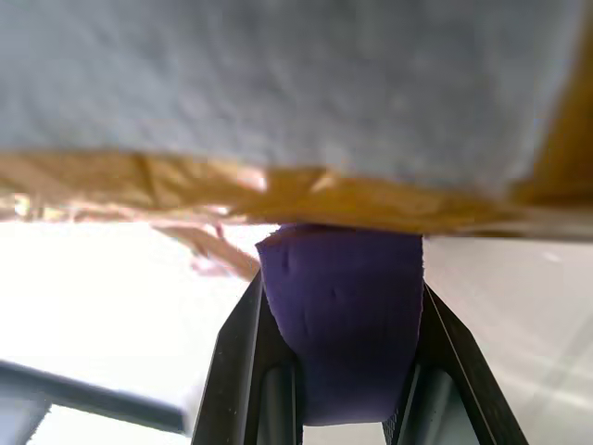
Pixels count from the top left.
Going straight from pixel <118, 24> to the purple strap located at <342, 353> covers 67mm.
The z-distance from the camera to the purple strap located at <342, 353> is 62mm.
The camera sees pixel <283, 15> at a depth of 59mm.
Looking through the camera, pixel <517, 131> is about 61mm away.
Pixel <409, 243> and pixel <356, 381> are 26mm apart.
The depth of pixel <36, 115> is 69mm.
